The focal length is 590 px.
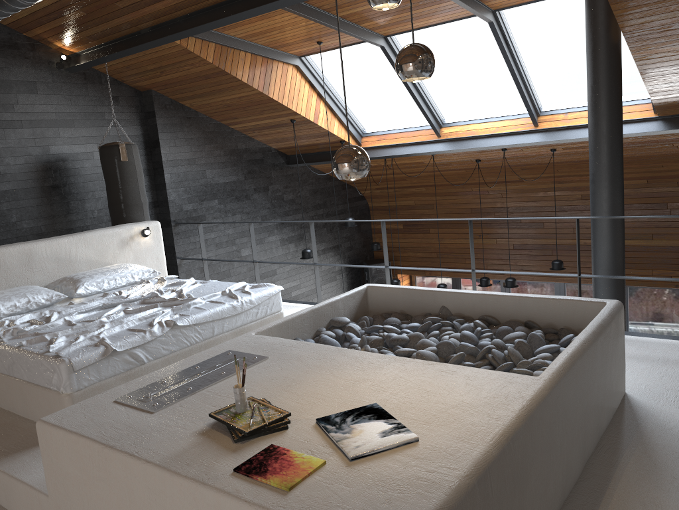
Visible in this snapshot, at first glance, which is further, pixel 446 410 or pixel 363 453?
pixel 446 410

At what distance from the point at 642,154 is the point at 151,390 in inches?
274

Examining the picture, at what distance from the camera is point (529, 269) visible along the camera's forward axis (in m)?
9.76

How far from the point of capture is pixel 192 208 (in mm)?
7997

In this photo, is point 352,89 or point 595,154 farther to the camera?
point 352,89

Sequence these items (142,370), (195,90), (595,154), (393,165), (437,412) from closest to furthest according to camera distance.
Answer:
(437,412) → (142,370) → (595,154) → (195,90) → (393,165)

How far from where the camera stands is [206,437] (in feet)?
7.30

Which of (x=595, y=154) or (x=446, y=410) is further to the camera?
(x=595, y=154)

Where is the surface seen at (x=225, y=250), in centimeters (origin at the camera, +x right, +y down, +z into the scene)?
(-164, -5, 849)

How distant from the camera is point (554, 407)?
8.00 ft

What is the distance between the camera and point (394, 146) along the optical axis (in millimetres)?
8358

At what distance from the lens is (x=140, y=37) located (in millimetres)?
5952

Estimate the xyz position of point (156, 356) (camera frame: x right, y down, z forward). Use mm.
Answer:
(-1147, 640, 3679)

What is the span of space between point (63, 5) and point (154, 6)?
952mm

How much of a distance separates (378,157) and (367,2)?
2970mm

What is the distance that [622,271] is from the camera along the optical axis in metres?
5.32

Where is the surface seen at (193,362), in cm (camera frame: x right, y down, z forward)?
(-78, 58, 312)

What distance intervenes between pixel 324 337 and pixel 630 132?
15.3ft

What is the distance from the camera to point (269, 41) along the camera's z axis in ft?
22.5

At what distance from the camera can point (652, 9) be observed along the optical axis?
449cm

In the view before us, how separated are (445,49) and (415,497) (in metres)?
6.01

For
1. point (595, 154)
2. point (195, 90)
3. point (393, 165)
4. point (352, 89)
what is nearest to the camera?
point (595, 154)

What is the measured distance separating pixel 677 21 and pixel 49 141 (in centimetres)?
625
